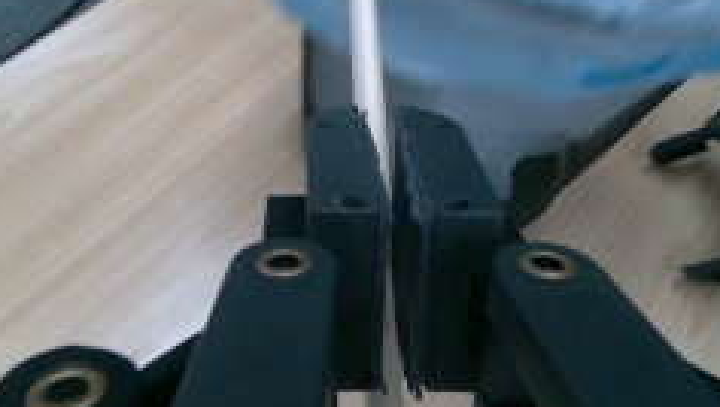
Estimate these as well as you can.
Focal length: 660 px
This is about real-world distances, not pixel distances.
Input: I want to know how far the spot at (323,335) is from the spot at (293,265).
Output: Around 0.014 meters
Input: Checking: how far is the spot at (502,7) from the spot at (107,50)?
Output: Around 0.372 meters
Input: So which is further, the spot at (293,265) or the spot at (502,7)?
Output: The spot at (502,7)
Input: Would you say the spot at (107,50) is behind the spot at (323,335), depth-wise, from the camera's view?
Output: Yes
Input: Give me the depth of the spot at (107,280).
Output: Around 0.421 meters
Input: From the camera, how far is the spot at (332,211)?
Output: Around 0.081 meters
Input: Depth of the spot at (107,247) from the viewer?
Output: Around 0.431 meters
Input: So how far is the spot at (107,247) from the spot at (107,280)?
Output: Around 0.023 meters
